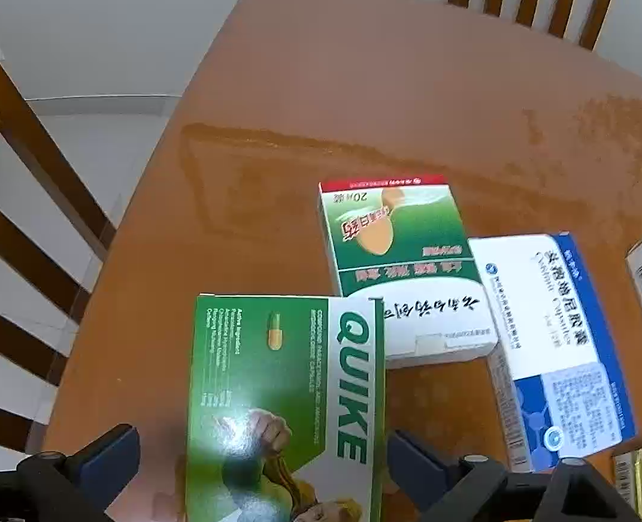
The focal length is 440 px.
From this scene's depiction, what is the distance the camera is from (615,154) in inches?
11.68

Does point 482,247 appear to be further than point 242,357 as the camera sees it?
Yes

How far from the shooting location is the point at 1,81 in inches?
11.28

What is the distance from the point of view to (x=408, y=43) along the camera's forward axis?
1.114ft

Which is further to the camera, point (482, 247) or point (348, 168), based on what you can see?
point (348, 168)

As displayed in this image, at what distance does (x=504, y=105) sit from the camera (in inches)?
12.08

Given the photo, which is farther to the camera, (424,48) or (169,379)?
(424,48)

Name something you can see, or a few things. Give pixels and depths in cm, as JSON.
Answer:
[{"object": "wooden table", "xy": [340, 97], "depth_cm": 29.2}, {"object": "green QUIKE medicine box", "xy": [286, 415], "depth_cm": 14.7}]

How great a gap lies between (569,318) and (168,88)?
1385 mm

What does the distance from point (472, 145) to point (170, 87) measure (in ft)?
4.144

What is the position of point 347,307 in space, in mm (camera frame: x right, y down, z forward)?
(10, 17, 163)

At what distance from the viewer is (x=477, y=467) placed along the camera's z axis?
8.2 cm

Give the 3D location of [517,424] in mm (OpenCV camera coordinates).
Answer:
(87, 67, 171)

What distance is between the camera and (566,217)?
0.833 feet

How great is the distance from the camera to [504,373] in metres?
0.184

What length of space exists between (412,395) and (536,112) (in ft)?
0.820

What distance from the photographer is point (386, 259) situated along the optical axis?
20.2cm

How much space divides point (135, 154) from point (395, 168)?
3.960 feet
